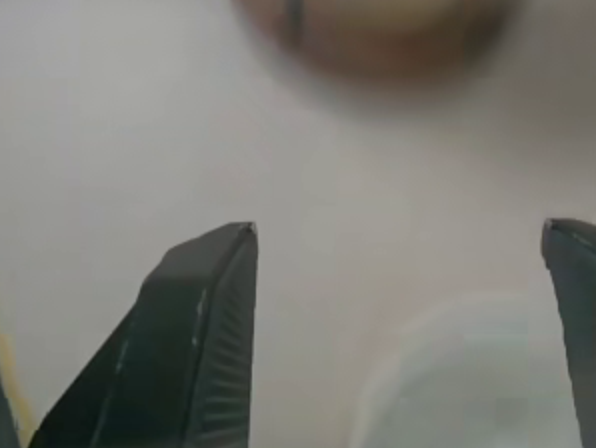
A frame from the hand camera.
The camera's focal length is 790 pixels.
The surface at <135, 431> and the surface at <179, 291>: distance?

approx 1.6 cm

Give me the range from the camera to the surface at <215, 351>.

The camera is 7.5 cm from the surface at <215, 351>.

Checking: how far is the surface at <559, 249> from my camera right now?

It's roughly 9.7 cm from the lens.

